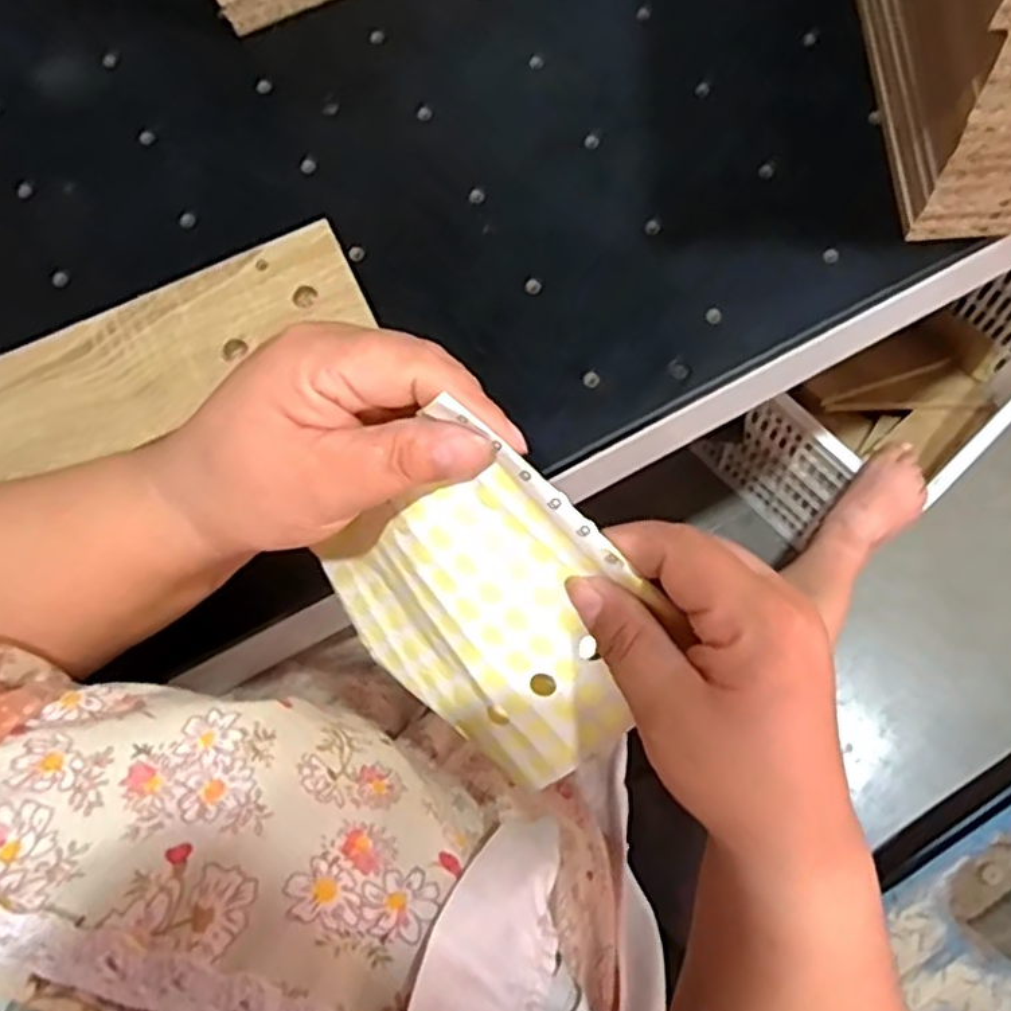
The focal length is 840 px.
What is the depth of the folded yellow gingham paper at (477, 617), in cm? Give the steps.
Edges: (379, 506), (630, 730)
Real size ≈ 12.4 cm
Size in pixels = √((630 - 379)² + (730 - 506)²) = 336 px
Depth = focal length · real size / size in pixels = 840 · 12.4 / 336 = 31.0 cm
